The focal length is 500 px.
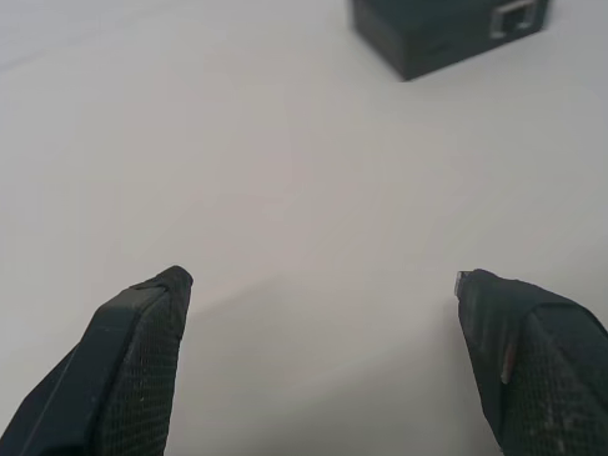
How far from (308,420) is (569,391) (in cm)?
4.8

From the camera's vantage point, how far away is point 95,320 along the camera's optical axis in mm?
71

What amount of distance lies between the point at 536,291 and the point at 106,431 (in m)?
0.068

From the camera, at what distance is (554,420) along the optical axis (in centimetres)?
6.7

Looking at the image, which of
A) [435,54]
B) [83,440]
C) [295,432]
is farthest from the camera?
[435,54]

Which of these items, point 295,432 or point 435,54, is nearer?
point 295,432

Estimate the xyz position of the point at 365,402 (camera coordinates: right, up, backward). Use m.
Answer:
(0.012, -0.034, -0.096)

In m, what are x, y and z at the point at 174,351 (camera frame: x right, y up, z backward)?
(-0.023, -0.022, -0.087)

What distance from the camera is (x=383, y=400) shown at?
9.5 cm

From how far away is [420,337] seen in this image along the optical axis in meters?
0.105

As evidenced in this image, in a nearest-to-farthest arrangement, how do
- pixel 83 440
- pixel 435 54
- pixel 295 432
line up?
pixel 83 440 < pixel 295 432 < pixel 435 54

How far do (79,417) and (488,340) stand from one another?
64 millimetres

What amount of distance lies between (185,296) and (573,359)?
0.066 metres

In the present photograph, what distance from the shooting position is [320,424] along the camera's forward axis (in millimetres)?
93

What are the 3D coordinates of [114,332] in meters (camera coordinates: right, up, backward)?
(-0.027, -0.015, -0.068)

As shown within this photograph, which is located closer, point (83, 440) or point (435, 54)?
point (83, 440)

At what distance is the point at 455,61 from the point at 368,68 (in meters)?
0.029

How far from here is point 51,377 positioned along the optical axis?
0.208ft

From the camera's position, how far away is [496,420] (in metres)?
0.081

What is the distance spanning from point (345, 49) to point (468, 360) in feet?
0.417

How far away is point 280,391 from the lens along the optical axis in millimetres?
99

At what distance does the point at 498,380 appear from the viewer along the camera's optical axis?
0.266 ft
